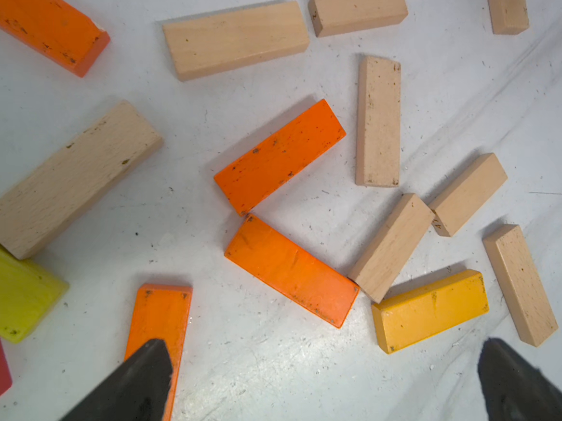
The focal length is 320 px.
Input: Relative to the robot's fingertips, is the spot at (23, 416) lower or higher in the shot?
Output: Lower.
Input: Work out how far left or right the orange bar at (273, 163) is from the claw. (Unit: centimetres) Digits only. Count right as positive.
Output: -2.6
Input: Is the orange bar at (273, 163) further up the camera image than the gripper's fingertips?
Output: Yes.
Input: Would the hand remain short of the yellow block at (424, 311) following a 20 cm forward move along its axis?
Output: No.
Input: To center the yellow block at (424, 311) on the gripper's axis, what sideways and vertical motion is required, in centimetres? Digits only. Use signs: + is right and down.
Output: [+7.9, +10.1]
